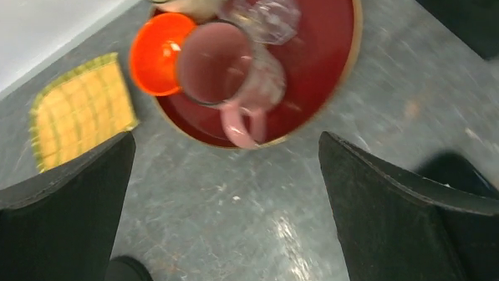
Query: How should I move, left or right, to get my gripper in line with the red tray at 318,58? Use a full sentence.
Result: Relative to the end effector, the red tray at 318,58 falls on the right.
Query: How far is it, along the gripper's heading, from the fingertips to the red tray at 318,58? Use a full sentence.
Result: The forward distance from the fingertips along the gripper's axis to the red tray at 318,58 is 20.8 centimeters.
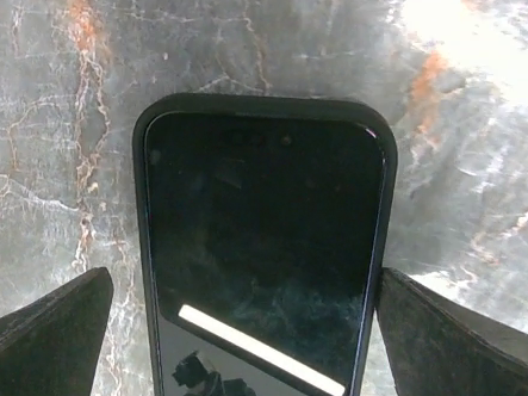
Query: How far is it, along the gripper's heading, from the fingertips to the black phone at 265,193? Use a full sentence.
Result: The forward distance from the fingertips along the gripper's axis to the black phone at 265,193 is 1.1 centimeters.
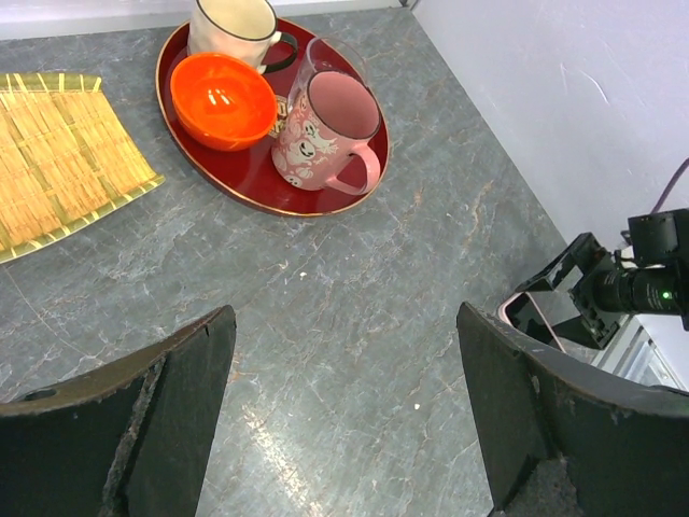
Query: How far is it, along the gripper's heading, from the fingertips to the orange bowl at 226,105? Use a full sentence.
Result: The forward distance from the fingertips along the gripper's axis to the orange bowl at 226,105 is 35.4 centimeters.
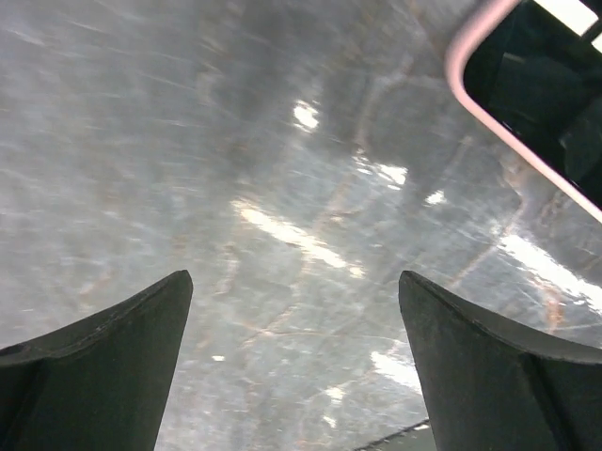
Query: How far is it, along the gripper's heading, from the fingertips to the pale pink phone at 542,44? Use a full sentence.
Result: The forward distance from the fingertips along the gripper's axis to the pale pink phone at 542,44 is 2.6 centimeters.
